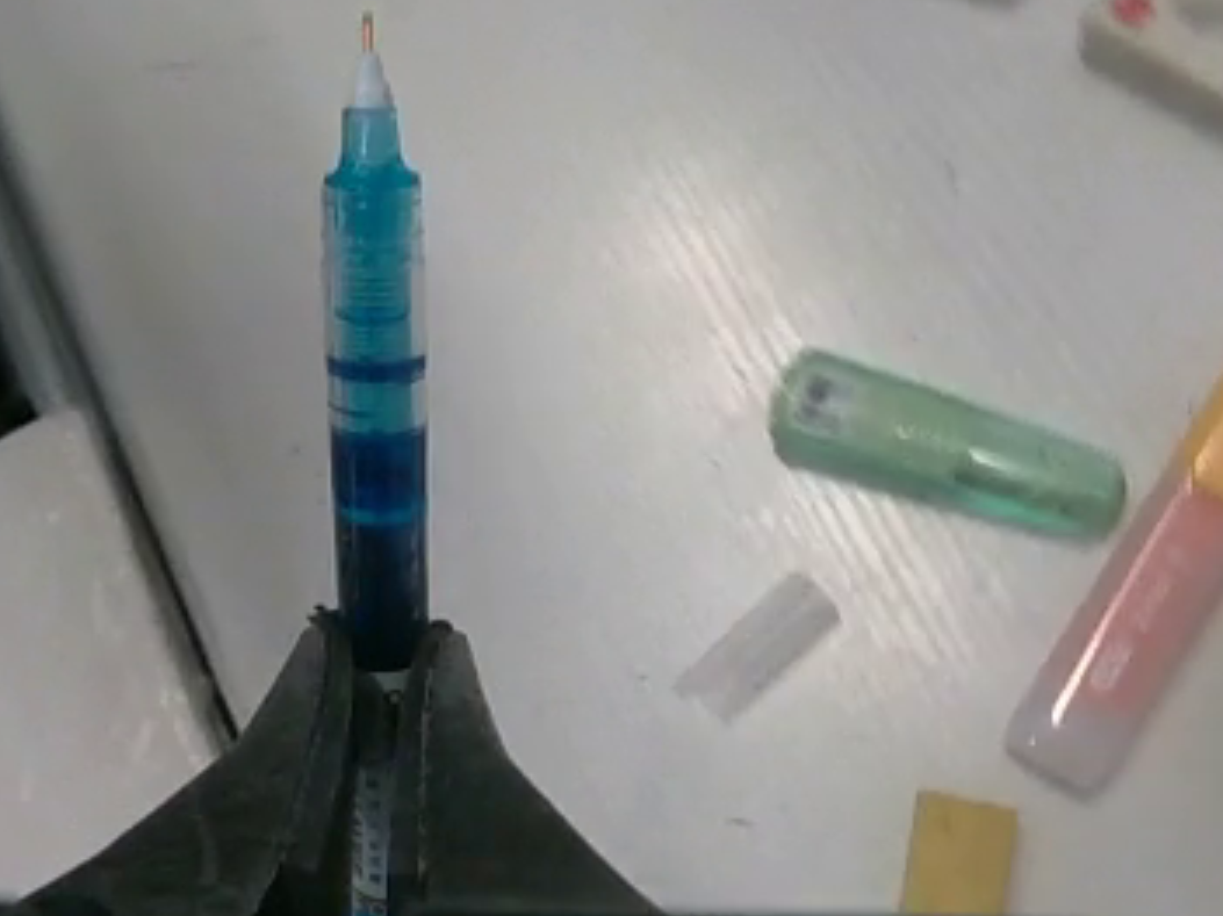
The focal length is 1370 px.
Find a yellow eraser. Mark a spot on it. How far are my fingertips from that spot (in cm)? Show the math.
Where the fingertips would meet: at (387, 660), depth ≈ 14.9 cm
Yellow eraser: at (963, 841), depth ≈ 31.1 cm
Ahead = object depth − fingertip depth = 31.1 − 14.9 = 16.2 cm
Right of the fingertips ≈ 12.5 cm
Down from the fingertips ≈ 6.2 cm
Total distance = √(ahead² + right² + down²) = √(16.2² + 12.5² + 6.2²) = 21.4 cm
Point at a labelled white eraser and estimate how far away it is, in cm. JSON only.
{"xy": [1203, 33], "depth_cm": 33.1}
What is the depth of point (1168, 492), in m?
0.316
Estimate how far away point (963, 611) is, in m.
0.333
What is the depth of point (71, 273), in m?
0.442
